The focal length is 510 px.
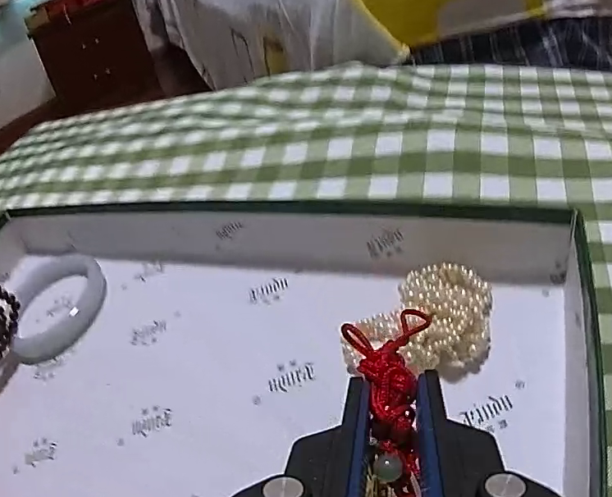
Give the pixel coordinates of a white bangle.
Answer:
(66, 306)

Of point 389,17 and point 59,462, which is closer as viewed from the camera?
point 59,462

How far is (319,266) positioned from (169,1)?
164.2 centimetres

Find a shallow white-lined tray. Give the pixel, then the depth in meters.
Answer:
(579, 363), 0.134 meters

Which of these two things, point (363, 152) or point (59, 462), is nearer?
point (59, 462)

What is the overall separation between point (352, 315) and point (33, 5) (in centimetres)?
241.8

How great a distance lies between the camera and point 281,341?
19.6 cm

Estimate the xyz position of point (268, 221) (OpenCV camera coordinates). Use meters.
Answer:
(-0.016, -0.012, 0.217)

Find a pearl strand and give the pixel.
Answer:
[452,318]

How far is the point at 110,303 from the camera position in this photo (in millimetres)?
242

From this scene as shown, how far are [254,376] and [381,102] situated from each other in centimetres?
24.2

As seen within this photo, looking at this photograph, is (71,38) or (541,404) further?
(71,38)

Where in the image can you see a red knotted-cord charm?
[386, 392]

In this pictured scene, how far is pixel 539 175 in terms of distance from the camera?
231mm

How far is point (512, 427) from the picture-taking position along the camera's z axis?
0.472ft

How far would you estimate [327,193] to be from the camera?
0.876 feet

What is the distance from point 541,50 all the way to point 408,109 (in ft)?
0.784

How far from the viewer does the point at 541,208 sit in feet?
0.555

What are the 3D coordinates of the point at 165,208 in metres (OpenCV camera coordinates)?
(-0.068, -0.019, 0.236)

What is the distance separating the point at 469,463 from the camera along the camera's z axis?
0.255 ft

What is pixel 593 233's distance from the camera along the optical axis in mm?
199
